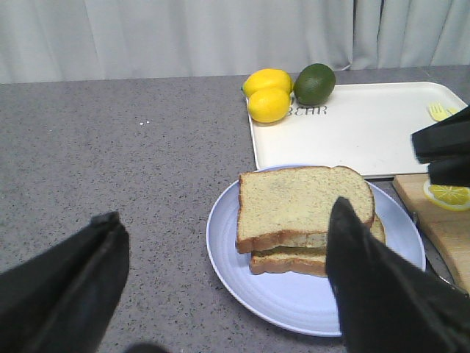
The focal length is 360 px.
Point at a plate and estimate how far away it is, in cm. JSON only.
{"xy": [296, 301], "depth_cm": 35.3}
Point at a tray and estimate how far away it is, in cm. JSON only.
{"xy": [361, 130], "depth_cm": 58.6}
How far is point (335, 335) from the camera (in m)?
0.307
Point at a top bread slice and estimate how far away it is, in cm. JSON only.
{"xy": [286, 204], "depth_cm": 37.8}
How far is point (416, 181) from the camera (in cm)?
46.4
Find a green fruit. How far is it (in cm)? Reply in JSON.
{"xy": [316, 82], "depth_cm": 61.6}
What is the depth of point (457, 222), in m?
0.410
